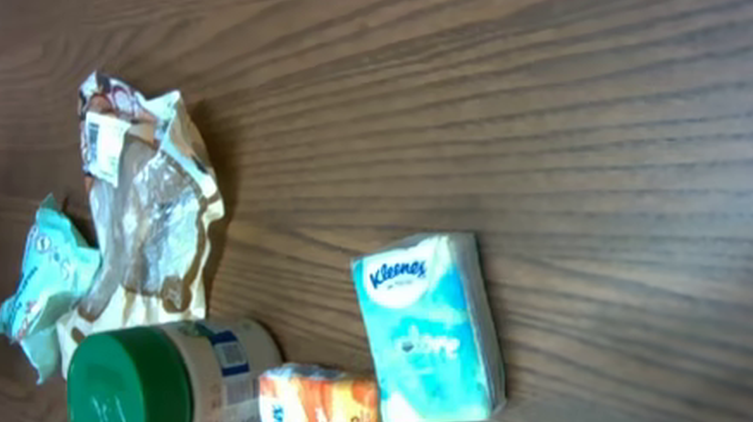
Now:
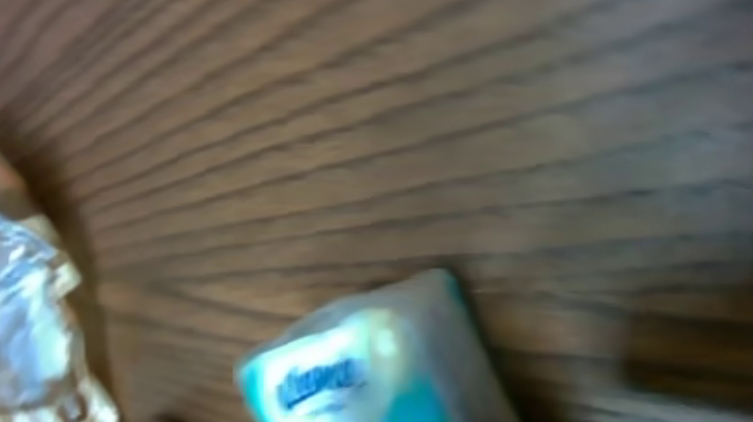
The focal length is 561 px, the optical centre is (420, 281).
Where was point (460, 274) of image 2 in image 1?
[478, 240]
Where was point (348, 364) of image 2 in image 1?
[416, 263]
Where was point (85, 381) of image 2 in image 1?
[195, 284]
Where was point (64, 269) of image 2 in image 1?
[214, 206]
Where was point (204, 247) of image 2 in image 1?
[326, 207]
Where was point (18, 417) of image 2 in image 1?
[138, 298]
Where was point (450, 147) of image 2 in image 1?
[489, 178]
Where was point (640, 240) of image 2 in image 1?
[565, 234]
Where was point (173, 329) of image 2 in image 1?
[281, 256]
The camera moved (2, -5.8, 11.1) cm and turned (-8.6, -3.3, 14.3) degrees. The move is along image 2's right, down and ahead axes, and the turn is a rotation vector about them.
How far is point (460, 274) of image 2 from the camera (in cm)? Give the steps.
Same point in image 1: (478, 240)
Lens distortion: small
Corrected for the turn = (478, 240) rotated by (8.6, 3.3, -14.3) degrees = (489, 136)
Shift in y = 136 - 274 = -138 px
Pixels from centre = 136 - 281 = -145 px
Depth = (focal length * move down - pixels from centre * move ahead) / shift = (561 * (-5.8) - (-145) * 11.1) / (-138) = (-3253.8 - (-1609.5)) / (-138) = -1644.3 / (-138) = 11.9 cm
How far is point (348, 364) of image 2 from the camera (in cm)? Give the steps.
Same point in image 1: (416, 263)
Lens distortion: small
Corrected for the turn = (416, 263) rotated by (8.6, 3.3, -14.3) degrees = (433, 176)
Shift in y = 176 - 364 = -188 px
Pixels from centre = 176 - 281 = -105 px
Depth = (focal length * move down - pixels from centre * move ahead) / shift = (561 * (-5.8) - (-105) * 11.1) / (-188) = (-3253.8 - (-1165.5)) / (-188) = -2088.3 / (-188) = 11.1 cm
